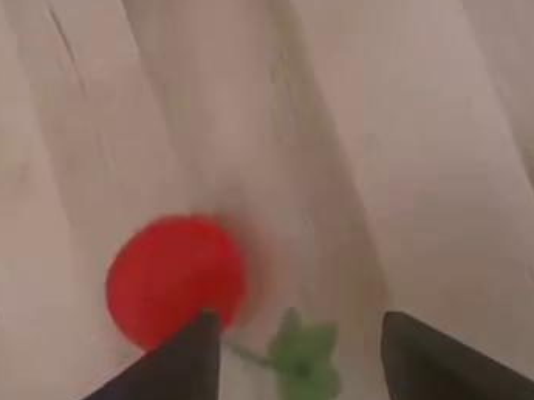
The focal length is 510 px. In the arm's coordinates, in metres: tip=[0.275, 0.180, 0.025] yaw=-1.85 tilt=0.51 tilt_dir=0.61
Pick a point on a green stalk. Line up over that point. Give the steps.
Green stalk: pixel (304, 366)
Going straight down, the gripper lands at: (348, 303)
Error right in the picture ≈ -0.012 m
Error up in the picture ≈ -0.019 m
Picture right, in the arm's axes = (cos(yaw), sin(yaw)) = (cos(-1.85), sin(-1.85)) = (-0.276, -0.961)
Picture up, in the arm's axes = (-sin(yaw), cos(yaw)) = (0.961, -0.276)
Move = error right × picture right + error up × picture up = -0.012 × (-0.276, -0.961) + (-0.019) × (0.961, -0.276) = (-0.015, 0.017) m
Goal = tip + move = (0.275, 0.180) + (-0.015, 0.017) = (0.260, 0.197) m
Length of the move = √((-0.015)² + 0.017²) = 0.023 m
Lined up already (within 0.02 m)? 0.023 ≥ 0.02, so no
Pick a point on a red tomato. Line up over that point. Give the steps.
Red tomato: pixel (175, 276)
Going straight down, the gripper lands at: (348, 303)
Error right in the picture ≈ -0.043 m
Error up in the picture ≈ 0.008 m
Picture right, in the arm's axes = (cos(yaw), sin(yaw)) = (cos(-1.85), sin(-1.85)) = (-0.276, -0.961)
Picture up, in the arm's axes = (-sin(yaw), cos(yaw)) = (0.961, -0.276)
Move = error right × picture right + error up × picture up = -0.043 × (-0.276, -0.961) + 0.008 × (0.961, -0.276) = (0.020, 0.039) m
Goal = tip + move = (0.275, 0.180) + (0.020, 0.039) = (0.295, 0.219) m
Length of the move = √(0.020² + 0.039²) = 0.044 m
Lined up already (within 0.02 m)? 0.044 ≥ 0.02, so no
